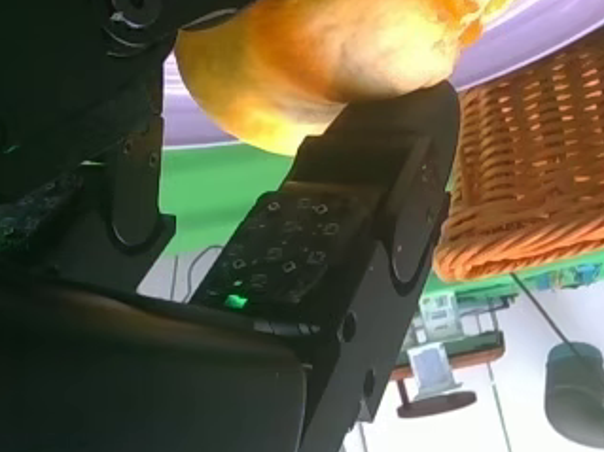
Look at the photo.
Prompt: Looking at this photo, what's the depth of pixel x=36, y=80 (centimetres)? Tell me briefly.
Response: Pixel x=36, y=80 is at a depth of 7.5 cm.

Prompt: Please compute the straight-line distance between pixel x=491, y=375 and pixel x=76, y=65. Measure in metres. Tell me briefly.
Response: A string stretched from pixel x=491, y=375 to pixel x=76, y=65 would measure 1.914 m.

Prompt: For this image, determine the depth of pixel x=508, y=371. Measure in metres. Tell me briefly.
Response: Pixel x=508, y=371 appears at a camera distance of 1.874 m.

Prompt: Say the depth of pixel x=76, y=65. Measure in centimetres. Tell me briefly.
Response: Relative to the camera, pixel x=76, y=65 sits at a depth of 7.7 cm.

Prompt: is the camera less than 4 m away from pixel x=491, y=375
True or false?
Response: true

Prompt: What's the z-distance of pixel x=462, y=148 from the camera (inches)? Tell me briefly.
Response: The distance from the camera to pixel x=462, y=148 is 11.6 in.

